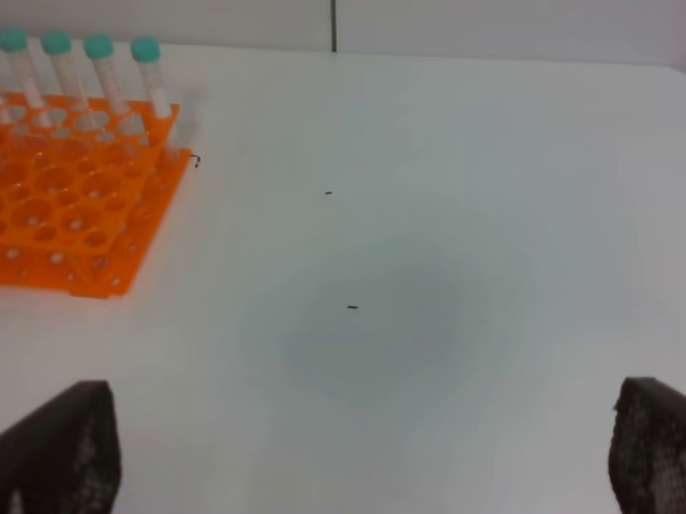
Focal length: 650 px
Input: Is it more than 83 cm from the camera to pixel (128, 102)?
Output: no
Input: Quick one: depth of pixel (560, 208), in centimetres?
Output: 54.7
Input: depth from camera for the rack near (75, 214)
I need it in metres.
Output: 0.469
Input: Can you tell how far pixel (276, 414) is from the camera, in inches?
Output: 16.4
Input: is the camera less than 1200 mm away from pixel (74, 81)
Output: yes
